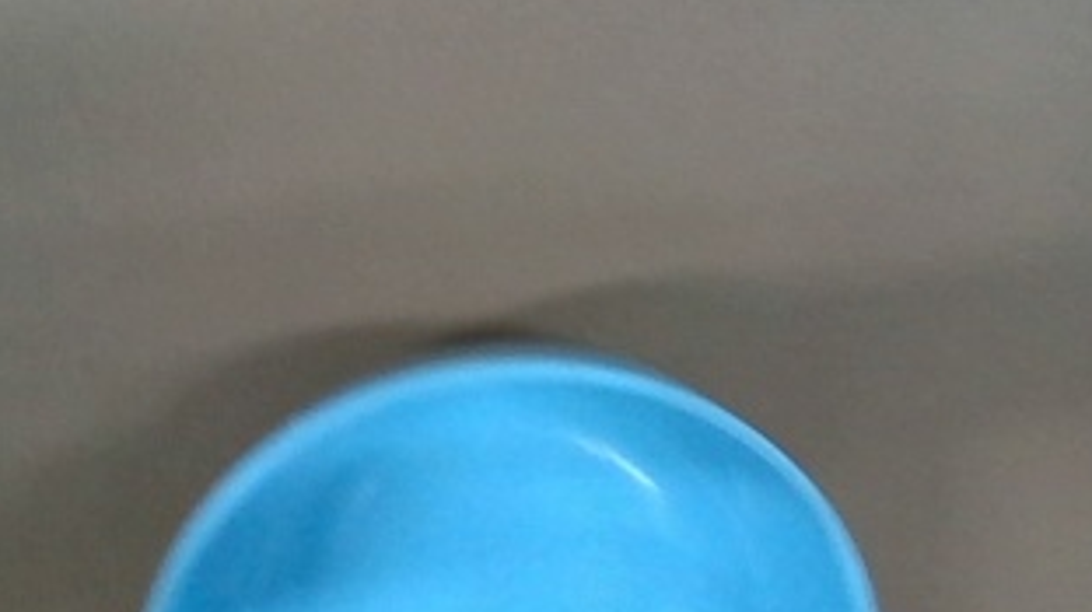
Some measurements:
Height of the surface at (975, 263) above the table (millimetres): 0
